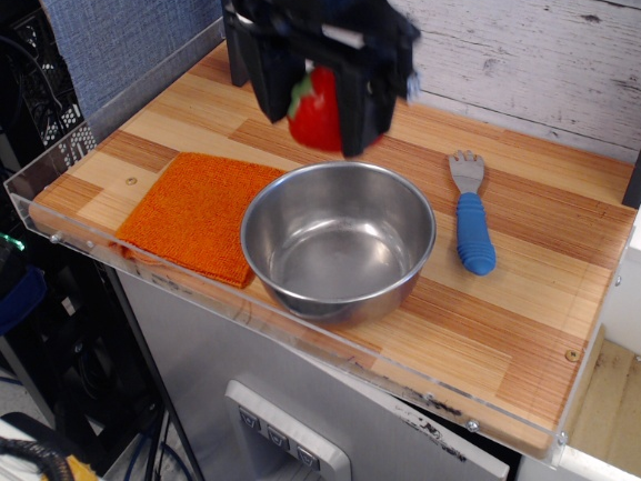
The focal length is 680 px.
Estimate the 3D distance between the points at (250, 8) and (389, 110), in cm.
7.6
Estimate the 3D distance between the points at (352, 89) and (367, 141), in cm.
3.9
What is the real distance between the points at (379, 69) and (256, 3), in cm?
6.9
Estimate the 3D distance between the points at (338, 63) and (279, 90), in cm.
4.8
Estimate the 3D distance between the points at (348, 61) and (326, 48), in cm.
1.9
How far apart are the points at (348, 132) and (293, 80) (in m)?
0.052
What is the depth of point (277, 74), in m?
0.313
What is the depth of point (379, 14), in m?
0.261
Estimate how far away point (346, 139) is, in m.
0.296
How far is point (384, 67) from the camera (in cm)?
26.8
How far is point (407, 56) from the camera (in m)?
0.259
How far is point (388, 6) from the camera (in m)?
0.265
